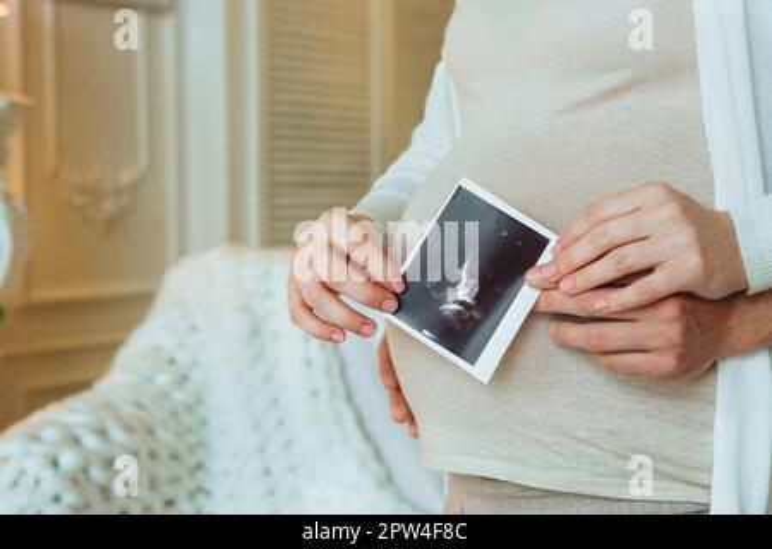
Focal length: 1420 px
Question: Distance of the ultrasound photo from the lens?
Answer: Approx. 0.872 metres

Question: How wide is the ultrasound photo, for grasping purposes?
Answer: Approx. 0.081 metres

